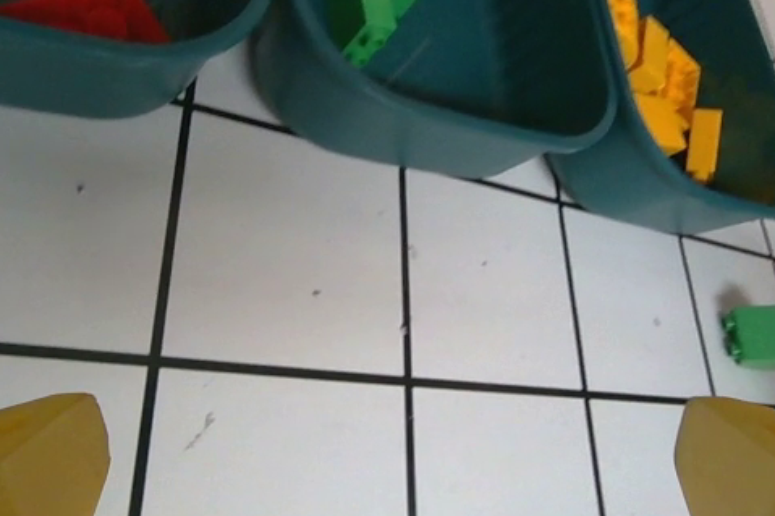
1. Is the direct distance between the yellow brick at column 706, row 125 and the gripper's fingertips over 19 cm? Format: JSON
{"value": true}
2. Which side of the image should the green lego at column 761, row 335 move toward to become horizontally centred? Format: JSON
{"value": "left"}
3. Which direction in the image, down or up, should the yellow brick at column 706, row 125 be moved toward the green lego at column 761, row 335? Format: JSON
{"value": "down"}
